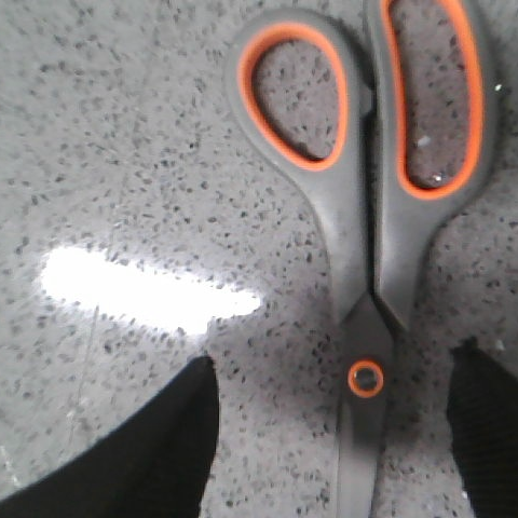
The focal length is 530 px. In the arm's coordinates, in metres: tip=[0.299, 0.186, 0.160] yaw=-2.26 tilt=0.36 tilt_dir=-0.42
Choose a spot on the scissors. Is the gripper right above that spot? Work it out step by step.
Scissors: pixel (375, 272)
Going straight down, the gripper lands at: (352, 351)
Gap right in the picture ≈ 0.007 m
Gap up in the picture ≈ 0.024 m
Picture right, in the arm's axes = (cos(yaw), sin(yaw)) = (cos(-2.26), sin(-2.26)) = (-0.636, -0.772)
Picture up, in the arm's axes = (-sin(yaw), cos(yaw)) = (0.772, -0.636)
Move = gap right · picture right + gap up · picture up = 0.007 · (-0.636, -0.772) + 0.024 · (0.772, -0.636) = (0.014, -0.021) m
New position = tip + move = (0.299, 0.186) + (0.014, -0.021) = (0.313, 0.165) m
Distance to move = √(0.014² + (-0.021)²) = 0.025 m
Lined up (within 0.02 m)? 0.025 ≥ 0.02, so no
